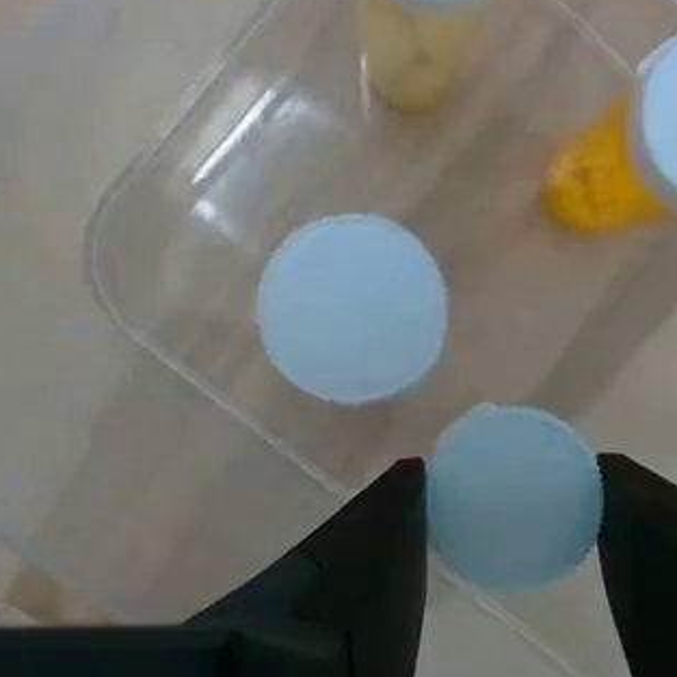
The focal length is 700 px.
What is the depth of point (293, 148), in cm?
15.5
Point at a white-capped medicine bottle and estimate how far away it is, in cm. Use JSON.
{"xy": [507, 496], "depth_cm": 9.7}
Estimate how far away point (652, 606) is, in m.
0.08
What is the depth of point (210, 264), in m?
0.16
